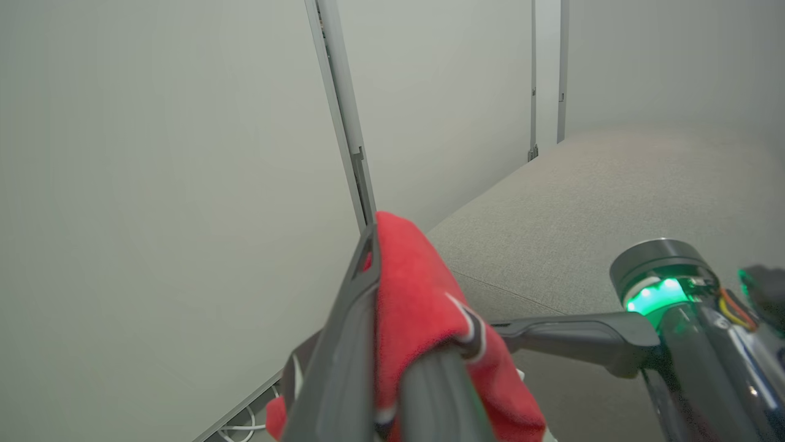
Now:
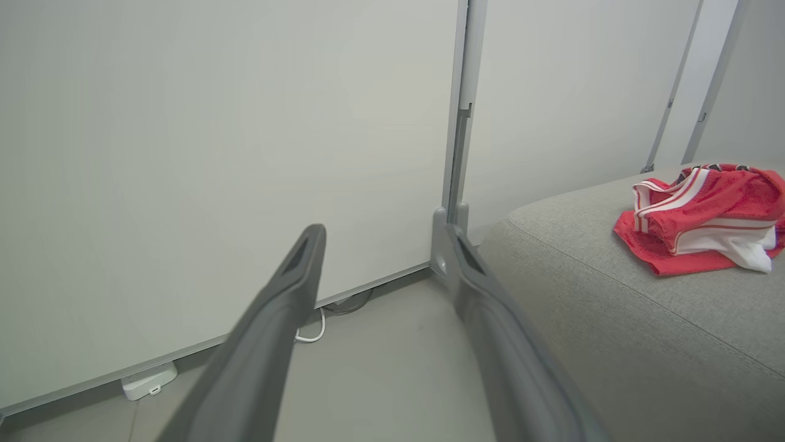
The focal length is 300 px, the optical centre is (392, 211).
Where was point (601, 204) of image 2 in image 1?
[489, 215]
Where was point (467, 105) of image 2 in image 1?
[358, 149]
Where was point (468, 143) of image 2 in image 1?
[369, 181]
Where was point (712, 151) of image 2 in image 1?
[577, 125]
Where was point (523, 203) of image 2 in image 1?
[437, 215]
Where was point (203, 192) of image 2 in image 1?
[98, 323]
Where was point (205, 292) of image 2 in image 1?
[133, 422]
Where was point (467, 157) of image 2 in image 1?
[372, 194]
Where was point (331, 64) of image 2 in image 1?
[205, 154]
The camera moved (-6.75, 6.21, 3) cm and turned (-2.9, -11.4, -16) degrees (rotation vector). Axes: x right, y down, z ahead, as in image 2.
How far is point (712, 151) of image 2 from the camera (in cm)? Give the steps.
In image 1: (577, 125)
Lens distortion: too large to triangulate
Depth ~ 106.0 cm
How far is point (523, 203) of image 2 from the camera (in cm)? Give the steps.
In image 1: (437, 215)
Lens distortion: small
Corrected for the turn = (437, 215) rotated by (2.9, 11.4, 16) degrees = (499, 221)
Parallax in x = 499 - 523 = -24 px
Pixels from centre = 499 - 392 = 107 px
Depth = (focal length * move right - pixels from centre * move ahead) / parallax = (300 * (-6.75) - 107 * 3) / (-24) = (-2025 - 321) / (-24) = -2346 / (-24) = 97.8 cm
